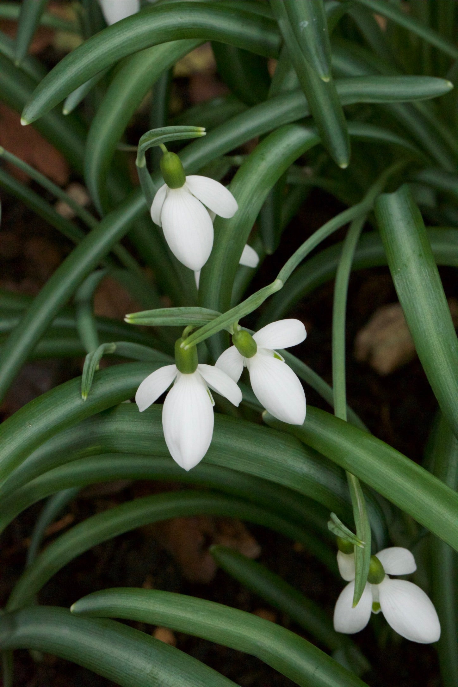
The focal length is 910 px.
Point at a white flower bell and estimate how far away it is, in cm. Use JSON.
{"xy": [187, 403], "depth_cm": 20.8}
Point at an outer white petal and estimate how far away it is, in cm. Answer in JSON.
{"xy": [188, 420], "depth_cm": 20.7}
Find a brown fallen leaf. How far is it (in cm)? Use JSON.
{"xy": [200, 540], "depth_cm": 35.9}
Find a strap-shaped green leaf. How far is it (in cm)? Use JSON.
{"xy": [134, 521], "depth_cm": 28.5}
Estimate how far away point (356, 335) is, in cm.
39.7
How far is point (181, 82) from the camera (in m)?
0.464
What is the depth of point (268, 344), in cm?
21.6
